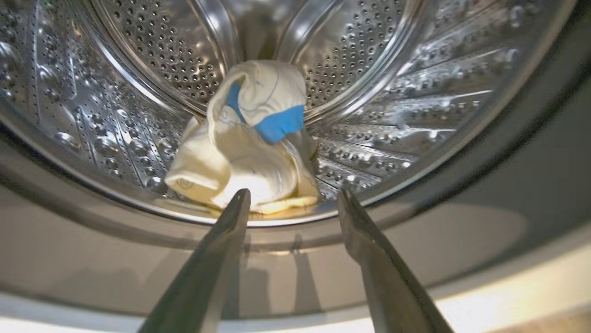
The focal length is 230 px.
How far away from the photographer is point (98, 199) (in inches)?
6.70

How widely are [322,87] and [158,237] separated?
0.372 meters

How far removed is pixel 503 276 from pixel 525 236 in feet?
0.093

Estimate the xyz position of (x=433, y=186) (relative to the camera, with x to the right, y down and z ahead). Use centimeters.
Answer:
(9.5, 1.7, 15.3)

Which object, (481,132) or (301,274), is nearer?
(481,132)

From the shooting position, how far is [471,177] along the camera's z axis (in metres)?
0.131

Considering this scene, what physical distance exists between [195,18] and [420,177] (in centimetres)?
38.2

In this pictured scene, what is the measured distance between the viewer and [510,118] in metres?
0.114

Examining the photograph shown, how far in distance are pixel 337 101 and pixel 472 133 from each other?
33.5 centimetres

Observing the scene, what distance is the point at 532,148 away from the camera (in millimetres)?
104

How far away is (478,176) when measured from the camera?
128mm

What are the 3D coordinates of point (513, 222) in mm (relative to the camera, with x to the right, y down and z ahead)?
(107, 30, 106)

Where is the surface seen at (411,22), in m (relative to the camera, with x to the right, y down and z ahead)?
(0.176, -0.207, 0.329)

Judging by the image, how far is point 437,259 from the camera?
132 mm

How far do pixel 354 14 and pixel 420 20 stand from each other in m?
0.102

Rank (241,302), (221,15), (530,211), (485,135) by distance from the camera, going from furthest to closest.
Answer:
(221,15) > (241,302) > (485,135) > (530,211)

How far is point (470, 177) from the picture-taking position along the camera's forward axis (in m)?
0.132

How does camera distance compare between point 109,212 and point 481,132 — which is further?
point 109,212

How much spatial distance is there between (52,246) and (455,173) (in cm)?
24.9

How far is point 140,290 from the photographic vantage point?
14.8cm

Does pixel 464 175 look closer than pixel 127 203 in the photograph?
Yes

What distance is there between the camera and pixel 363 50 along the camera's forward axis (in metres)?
0.390

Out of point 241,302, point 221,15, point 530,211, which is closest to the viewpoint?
point 530,211
